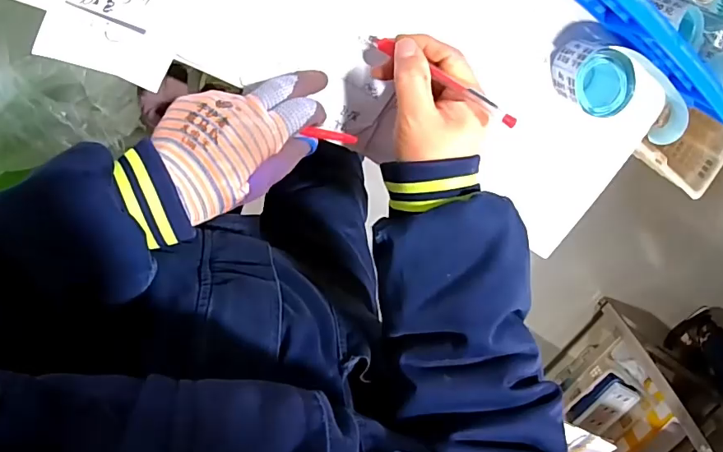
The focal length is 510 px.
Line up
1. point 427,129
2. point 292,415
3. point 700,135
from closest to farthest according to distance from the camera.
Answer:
point 292,415 → point 427,129 → point 700,135

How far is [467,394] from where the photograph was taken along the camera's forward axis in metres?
0.32

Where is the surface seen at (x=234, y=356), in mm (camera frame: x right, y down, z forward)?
(-83, 84, 314)

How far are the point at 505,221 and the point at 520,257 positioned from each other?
1.14 inches

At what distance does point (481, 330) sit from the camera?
1.012 feet

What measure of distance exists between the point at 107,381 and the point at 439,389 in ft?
0.73

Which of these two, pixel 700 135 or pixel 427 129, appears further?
pixel 700 135

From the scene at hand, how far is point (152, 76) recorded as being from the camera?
0.34 m

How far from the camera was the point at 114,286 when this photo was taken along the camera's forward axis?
0.902ft

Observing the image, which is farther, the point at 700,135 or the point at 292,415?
the point at 700,135

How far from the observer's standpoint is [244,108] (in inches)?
12.09

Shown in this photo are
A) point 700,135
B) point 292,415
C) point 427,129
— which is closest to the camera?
point 292,415

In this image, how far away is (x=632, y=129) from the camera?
43.3 centimetres

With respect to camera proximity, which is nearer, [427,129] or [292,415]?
[292,415]

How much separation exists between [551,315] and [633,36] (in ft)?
4.50

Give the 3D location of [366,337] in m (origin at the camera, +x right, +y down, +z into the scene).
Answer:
(0.004, 0.087, 0.388)

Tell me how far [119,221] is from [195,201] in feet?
0.17

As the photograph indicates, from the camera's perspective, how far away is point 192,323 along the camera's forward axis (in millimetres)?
312

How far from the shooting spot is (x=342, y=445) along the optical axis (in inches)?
6.98

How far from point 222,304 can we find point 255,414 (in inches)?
6.60

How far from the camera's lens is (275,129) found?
311 millimetres

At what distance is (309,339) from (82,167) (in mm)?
194

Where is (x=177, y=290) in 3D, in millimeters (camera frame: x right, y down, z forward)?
(-126, 42, 330)
